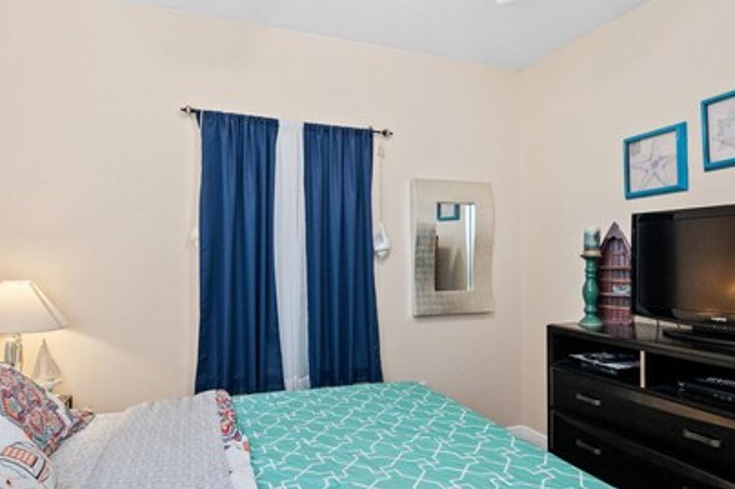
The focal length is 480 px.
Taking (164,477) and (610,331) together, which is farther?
(610,331)

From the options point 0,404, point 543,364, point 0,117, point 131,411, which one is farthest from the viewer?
point 543,364

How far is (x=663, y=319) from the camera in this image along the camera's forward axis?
2220 millimetres

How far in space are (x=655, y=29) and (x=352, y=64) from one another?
166cm

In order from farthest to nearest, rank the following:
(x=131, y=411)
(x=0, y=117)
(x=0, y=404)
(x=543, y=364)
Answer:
1. (x=543, y=364)
2. (x=0, y=117)
3. (x=131, y=411)
4. (x=0, y=404)

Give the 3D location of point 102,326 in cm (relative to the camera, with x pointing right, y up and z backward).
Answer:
(-136, -42, -240)

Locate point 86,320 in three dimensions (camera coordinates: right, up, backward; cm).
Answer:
(-143, -39, -237)

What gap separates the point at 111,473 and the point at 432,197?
2321 millimetres

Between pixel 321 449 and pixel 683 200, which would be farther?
pixel 683 200

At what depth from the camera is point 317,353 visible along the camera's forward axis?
2748 mm

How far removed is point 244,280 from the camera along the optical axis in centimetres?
261

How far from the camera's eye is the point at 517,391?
3.38 m

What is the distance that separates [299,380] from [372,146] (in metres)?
1.47

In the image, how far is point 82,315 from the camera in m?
2.37

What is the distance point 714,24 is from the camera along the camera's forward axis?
7.44 ft

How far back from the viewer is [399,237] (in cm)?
307

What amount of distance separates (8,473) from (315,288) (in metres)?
1.81

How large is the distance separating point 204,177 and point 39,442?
1.49 metres

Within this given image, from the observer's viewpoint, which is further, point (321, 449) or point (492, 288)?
point (492, 288)

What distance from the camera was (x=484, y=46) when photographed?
307 cm

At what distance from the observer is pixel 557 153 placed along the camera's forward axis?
3.16 m

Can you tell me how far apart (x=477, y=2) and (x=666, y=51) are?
3.26ft

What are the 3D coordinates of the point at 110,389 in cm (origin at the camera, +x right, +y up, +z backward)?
(-132, -74, -240)
